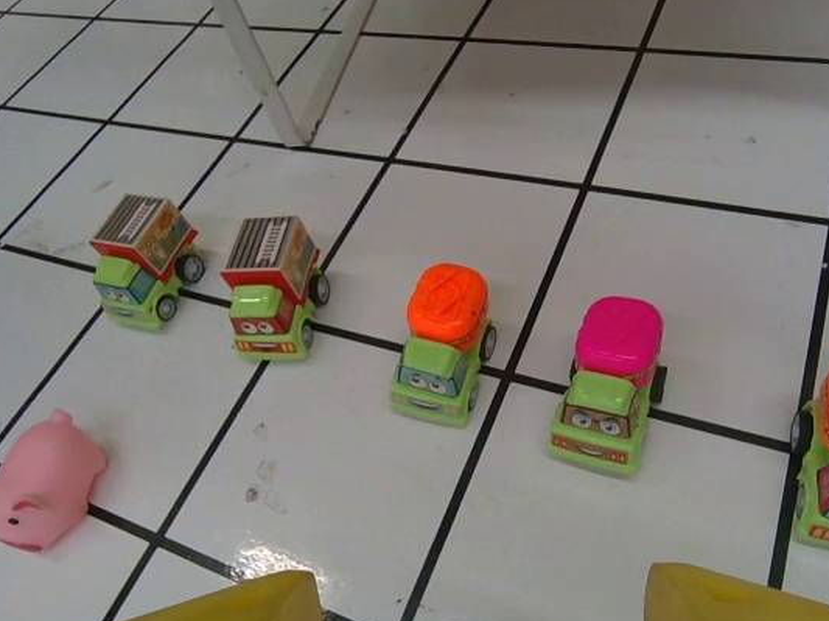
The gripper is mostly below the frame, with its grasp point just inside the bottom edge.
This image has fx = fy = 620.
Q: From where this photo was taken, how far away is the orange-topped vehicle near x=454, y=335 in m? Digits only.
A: 0.205
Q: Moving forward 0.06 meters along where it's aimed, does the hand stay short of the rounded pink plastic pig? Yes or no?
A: Yes.
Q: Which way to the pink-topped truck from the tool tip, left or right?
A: right
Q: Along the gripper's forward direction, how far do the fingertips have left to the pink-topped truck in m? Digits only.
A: 0.101
